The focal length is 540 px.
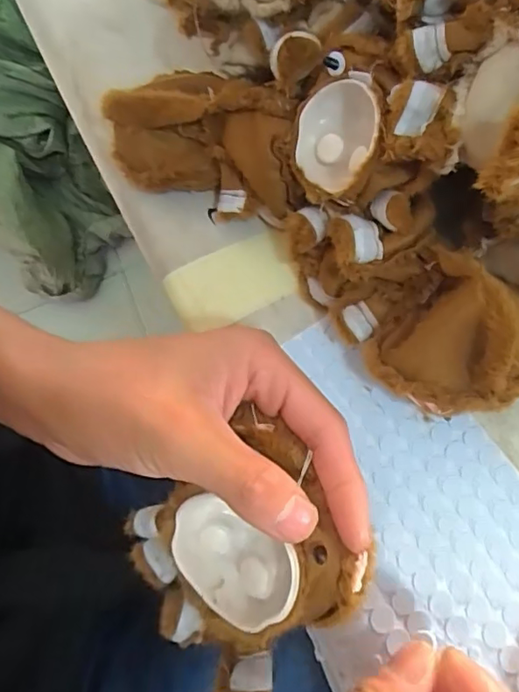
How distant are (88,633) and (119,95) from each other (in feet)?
1.08

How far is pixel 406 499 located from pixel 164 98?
0.26 m

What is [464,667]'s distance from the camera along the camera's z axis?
0.20m

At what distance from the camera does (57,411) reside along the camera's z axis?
22.2 centimetres

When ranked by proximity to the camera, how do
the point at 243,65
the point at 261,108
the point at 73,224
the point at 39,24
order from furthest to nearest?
the point at 73,224 > the point at 39,24 > the point at 243,65 > the point at 261,108

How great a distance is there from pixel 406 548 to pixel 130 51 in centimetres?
36.7

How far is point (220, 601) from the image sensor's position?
253 mm

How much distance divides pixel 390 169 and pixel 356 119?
3.8cm

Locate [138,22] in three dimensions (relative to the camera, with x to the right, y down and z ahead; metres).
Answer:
(-0.088, -0.240, 0.381)

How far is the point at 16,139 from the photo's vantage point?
1.04 m

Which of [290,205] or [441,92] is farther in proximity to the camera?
[290,205]

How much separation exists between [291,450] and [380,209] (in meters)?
0.12

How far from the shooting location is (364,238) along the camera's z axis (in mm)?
258

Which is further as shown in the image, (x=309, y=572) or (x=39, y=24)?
(x=39, y=24)

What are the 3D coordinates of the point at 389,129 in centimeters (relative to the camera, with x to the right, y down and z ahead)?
(5.9, -9.9, 22.6)

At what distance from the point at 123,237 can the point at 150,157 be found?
804mm

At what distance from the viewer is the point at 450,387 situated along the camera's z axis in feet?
0.83

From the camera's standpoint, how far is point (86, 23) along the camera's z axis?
386mm

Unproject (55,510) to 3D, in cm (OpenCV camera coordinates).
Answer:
(-13.1, 10.5, 40.2)

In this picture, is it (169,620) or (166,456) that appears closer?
(166,456)

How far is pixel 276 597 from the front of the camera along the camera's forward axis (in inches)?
9.56

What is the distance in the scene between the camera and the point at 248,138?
0.951 ft

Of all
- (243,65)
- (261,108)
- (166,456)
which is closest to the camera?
(166,456)
